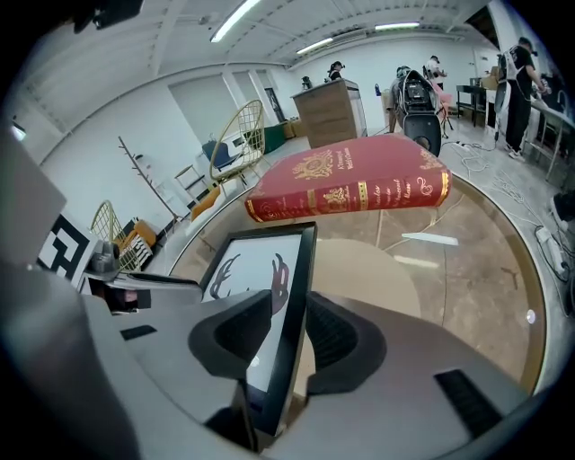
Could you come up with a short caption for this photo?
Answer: A gripper reaches over a round glass table in a busy white-walled workshop.
How much distance separates the camera from the spot at (x=383, y=288) in metres?
Answer: 0.30 m.
Depth to the wooden cabinet seen at (x=334, y=111), please. (Unit: metres)
Answer: 0.87 m.
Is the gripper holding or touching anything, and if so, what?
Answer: A black picture frame
Distance from camera to the spot at (x=289, y=122) minus distance to the red book seen at (x=351, y=184): what is it in metres?
Answer: 3.15 m.
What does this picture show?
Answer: It shows a wide-angle view from a gripper at a round glass table with a framed picture and a thick red book, with chairs, equipment and people in the large room behind.
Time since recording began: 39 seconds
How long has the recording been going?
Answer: 39 seconds
